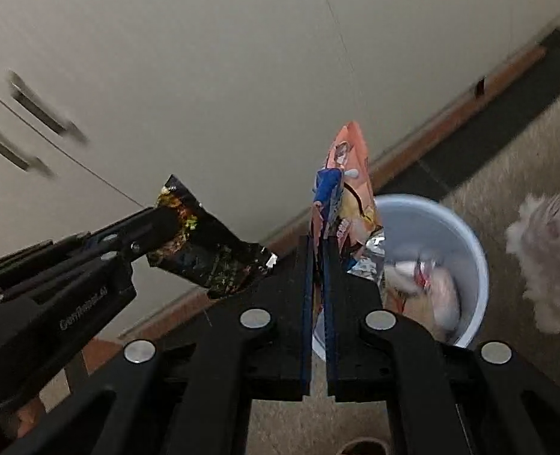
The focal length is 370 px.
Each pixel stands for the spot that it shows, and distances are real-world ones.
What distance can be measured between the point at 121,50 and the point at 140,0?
0.058 metres

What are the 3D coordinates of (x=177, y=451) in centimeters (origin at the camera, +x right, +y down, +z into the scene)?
(-1.7, 3.8, 5.2)

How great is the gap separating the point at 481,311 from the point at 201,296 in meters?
0.607

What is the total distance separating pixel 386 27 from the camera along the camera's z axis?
457mm

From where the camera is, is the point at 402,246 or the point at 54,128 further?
the point at 402,246

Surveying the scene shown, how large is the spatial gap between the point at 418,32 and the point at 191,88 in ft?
1.183

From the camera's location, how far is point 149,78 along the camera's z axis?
1.220ft

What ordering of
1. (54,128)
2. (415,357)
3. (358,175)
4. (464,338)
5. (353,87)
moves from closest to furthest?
(415,357)
(358,175)
(54,128)
(464,338)
(353,87)

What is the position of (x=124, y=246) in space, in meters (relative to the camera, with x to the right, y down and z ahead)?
(-0.068, 0.011, 0.153)

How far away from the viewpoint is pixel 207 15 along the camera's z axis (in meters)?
0.342

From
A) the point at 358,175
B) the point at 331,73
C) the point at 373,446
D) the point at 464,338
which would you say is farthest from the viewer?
the point at 373,446

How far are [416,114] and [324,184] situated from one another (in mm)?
615

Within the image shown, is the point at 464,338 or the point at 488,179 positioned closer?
the point at 464,338

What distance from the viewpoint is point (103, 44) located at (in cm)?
31.4

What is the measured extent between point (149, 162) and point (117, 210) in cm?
9.8

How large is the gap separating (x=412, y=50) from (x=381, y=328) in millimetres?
564

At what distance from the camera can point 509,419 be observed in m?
0.051

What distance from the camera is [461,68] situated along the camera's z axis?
61.6 centimetres

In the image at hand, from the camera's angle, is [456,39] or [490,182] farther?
[490,182]

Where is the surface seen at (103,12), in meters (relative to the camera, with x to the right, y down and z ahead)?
(-0.180, -0.197, 0.286)

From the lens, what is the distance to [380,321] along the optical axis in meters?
0.083

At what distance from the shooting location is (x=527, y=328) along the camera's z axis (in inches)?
22.04

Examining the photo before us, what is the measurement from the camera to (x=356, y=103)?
0.560 m
